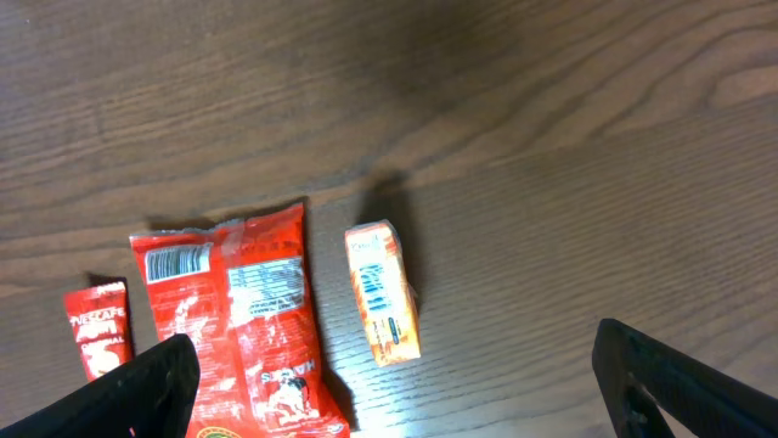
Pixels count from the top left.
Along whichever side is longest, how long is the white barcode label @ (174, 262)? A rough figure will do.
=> about 4 cm
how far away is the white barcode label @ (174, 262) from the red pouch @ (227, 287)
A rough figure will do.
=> about 4 cm
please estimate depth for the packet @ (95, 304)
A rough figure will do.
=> about 26 cm
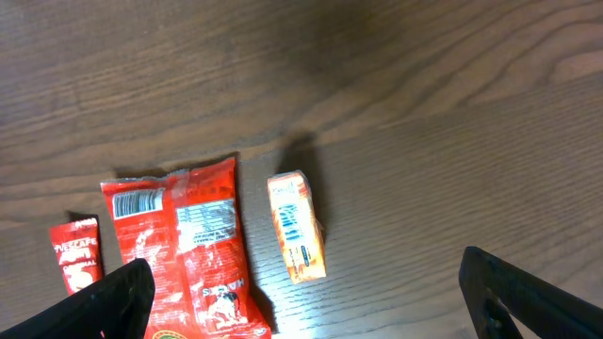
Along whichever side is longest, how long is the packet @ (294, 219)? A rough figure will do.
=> about 8 cm
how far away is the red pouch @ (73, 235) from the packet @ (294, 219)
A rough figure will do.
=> about 20 cm
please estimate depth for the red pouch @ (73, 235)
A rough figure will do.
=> about 26 cm
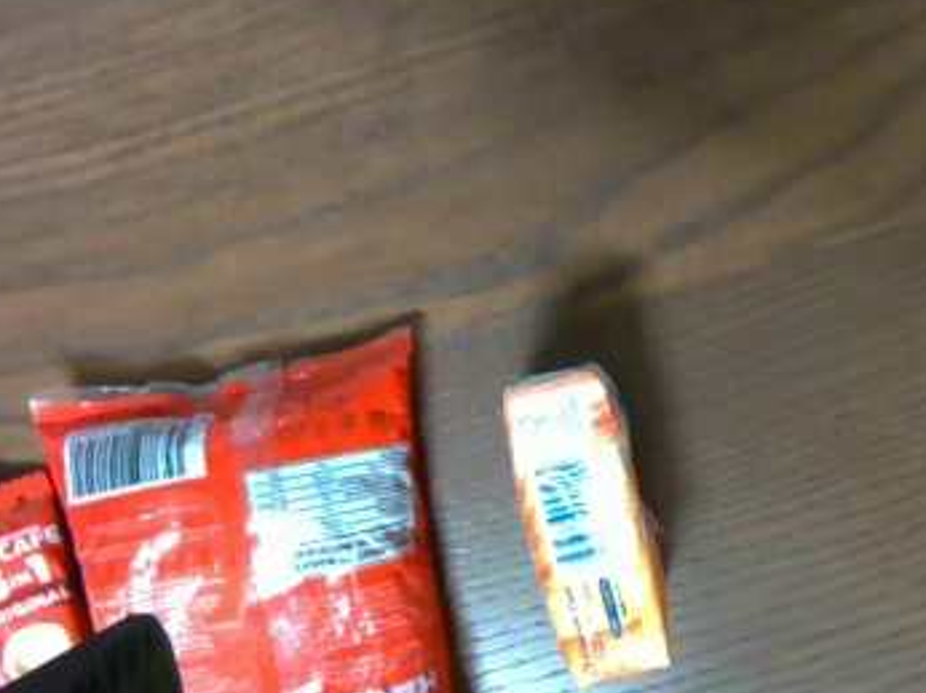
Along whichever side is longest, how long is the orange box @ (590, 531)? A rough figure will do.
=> about 8 cm
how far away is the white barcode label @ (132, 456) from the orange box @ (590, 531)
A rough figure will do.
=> about 13 cm
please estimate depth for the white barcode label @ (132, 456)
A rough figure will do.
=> about 24 cm
